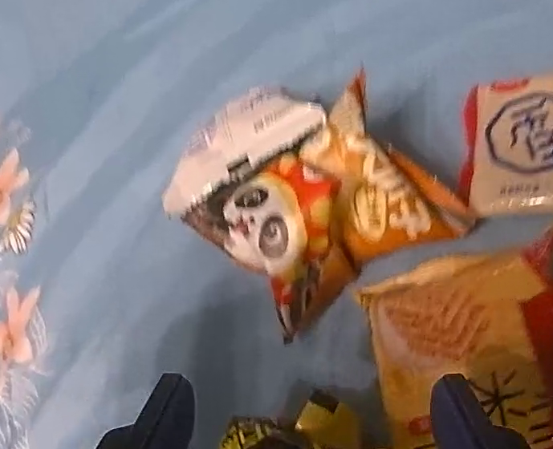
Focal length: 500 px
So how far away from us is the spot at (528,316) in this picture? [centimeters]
It's about 12.6 cm away.
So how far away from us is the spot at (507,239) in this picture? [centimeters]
It's about 16.8 cm away.
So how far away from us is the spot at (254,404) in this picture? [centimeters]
It's about 19.9 cm away.
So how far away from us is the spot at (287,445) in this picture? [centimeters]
It's about 13.4 cm away.
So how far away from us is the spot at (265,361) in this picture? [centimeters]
It's about 20.6 cm away.
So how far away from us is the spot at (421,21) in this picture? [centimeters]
It's about 24.8 cm away.
